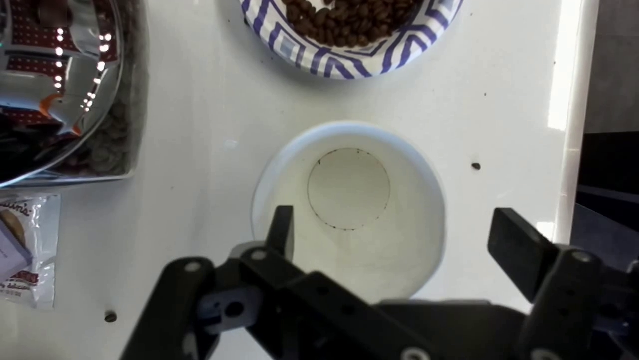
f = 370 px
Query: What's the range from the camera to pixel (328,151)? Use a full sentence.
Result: As far as I can tell, pixel (328,151) is 26.7cm from the camera.
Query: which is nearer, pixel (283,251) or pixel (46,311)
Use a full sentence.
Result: Between pixel (46,311) and pixel (283,251), the nearer to the camera turns out to be pixel (283,251).
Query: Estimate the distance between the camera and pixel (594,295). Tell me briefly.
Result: Pixel (594,295) lies at roughly 9.0cm from the camera.
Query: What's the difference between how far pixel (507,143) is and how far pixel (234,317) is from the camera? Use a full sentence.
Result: Pixel (507,143) is more remote from the camera than pixel (234,317) by 14.9cm.
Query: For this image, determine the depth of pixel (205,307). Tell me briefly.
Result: Pixel (205,307) has a depth from the camera of 10.0cm.
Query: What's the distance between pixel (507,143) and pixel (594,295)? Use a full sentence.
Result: The actual distance between pixel (507,143) and pixel (594,295) is close to 19.5cm.
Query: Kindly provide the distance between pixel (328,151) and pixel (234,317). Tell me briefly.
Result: A string stretched from pixel (328,151) to pixel (234,317) would measure 16.9cm.
